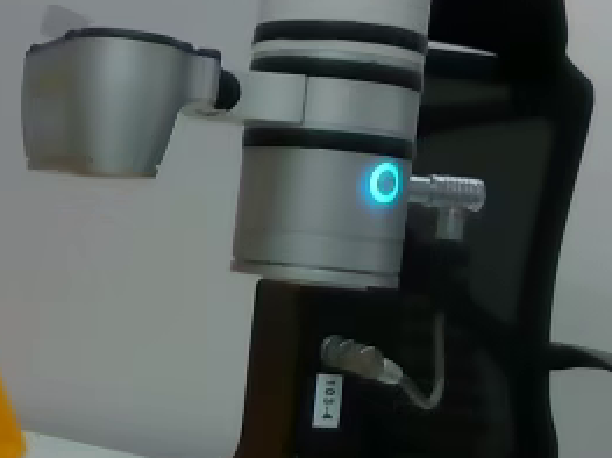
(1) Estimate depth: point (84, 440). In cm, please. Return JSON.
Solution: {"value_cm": 92.5}
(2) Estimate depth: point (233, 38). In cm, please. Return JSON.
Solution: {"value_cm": 88.6}
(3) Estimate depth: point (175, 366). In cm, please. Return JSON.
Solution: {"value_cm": 91.2}
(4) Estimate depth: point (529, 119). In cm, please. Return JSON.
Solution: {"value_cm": 195.2}
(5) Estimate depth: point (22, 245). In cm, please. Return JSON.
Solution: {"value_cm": 91.5}
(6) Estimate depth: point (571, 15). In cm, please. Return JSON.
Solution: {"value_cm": 239.8}
